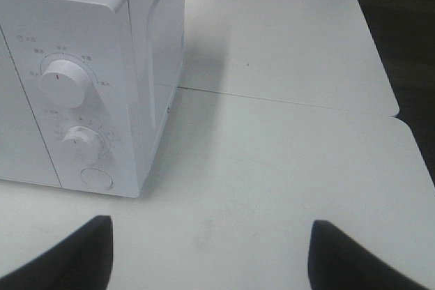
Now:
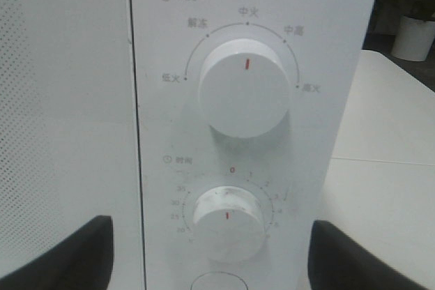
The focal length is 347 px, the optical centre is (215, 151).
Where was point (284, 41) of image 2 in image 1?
[83, 62]
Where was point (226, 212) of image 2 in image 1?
[74, 140]
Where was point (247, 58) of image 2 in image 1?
[56, 74]
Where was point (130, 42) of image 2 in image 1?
[10, 57]
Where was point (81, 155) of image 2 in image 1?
[2, 105]
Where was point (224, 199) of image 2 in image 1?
[74, 133]
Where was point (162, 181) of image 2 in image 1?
[47, 121]
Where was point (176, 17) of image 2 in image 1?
[28, 48]
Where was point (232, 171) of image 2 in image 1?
[80, 119]
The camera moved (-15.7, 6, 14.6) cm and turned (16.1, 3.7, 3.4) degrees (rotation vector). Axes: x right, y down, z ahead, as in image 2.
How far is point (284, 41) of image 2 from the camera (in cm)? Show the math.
Match in image 1: (83, 62)
Lens distortion: small
Corrected for the turn = (83, 62) rotated by (-16.1, -3.7, -3.4) degrees = (59, 169)
Parallax in x = 59 - 284 = -225 px
Pixels from centre = 59 - 215 = -156 px
Depth = (focal length · move right - pixels from centre · move ahead) / parallax = (347 · (-15.7) - (-156) · 14.6) / (-225) = (-5447.9 - (-2277.6)) / (-225) = -3170.3 / (-225) = 14.1 cm
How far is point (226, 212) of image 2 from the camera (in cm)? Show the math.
Match in image 1: (74, 140)
Lens distortion: small
Corrected for the turn = (74, 140) rotated by (-16.1, -3.7, -3.4) degrees = (44, 250)
Parallax in x = 44 - 226 = -182 px
Pixels from centre = 44 - 215 = -171 px
Depth = (focal length · move right - pixels from centre · move ahead) / parallax = (347 · (-15.7) - (-171) · 14.6) / (-182) = (-5447.9 - (-2496.6)) / (-182) = -2951.3 / (-182) = 16.2 cm
